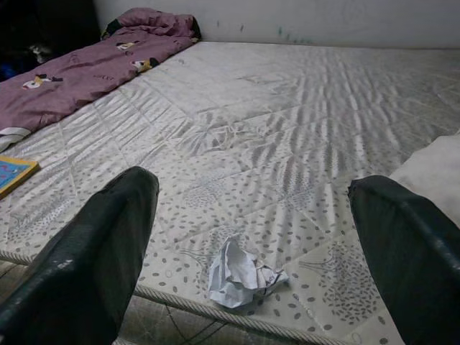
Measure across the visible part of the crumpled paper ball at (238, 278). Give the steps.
Real span ≈ 7.0 cm
Opposite edges: (212, 260), (263, 296)
Apparent span = sqrt((263 - 212)^2 + (296 - 260)^2) = 62 px
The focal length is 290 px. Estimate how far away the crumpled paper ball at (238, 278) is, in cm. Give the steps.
Distance = focal length * real span / apparent span = 290 * 7.0 / 62 = 32.7 cm
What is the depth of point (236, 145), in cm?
60.7
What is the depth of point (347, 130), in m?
0.653
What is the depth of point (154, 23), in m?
1.379
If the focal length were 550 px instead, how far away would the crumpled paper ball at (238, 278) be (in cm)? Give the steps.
Distance = focal length * real span / apparent span = 550 * 7.0 / 62 = 62.1 cm
